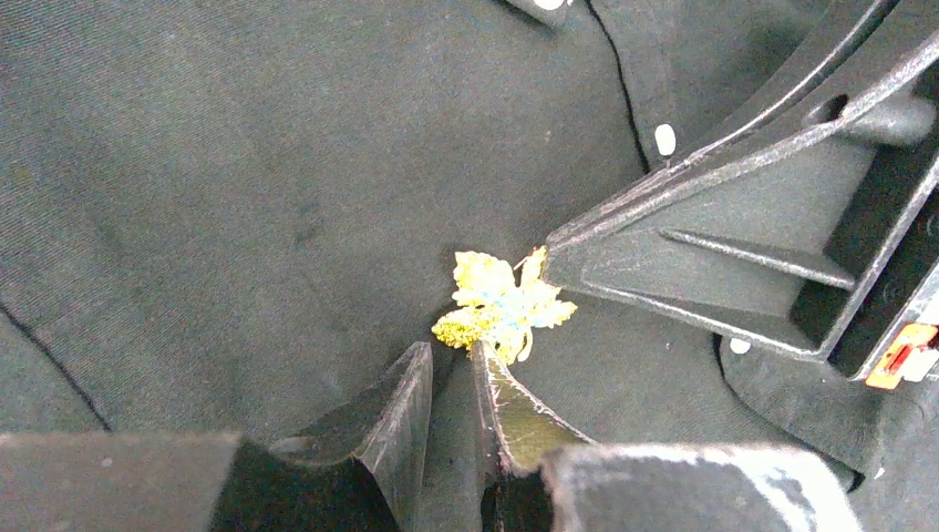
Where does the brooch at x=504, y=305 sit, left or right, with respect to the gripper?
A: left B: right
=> B
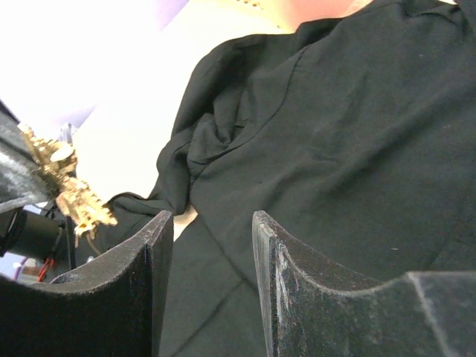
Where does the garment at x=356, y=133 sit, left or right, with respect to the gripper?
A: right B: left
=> A
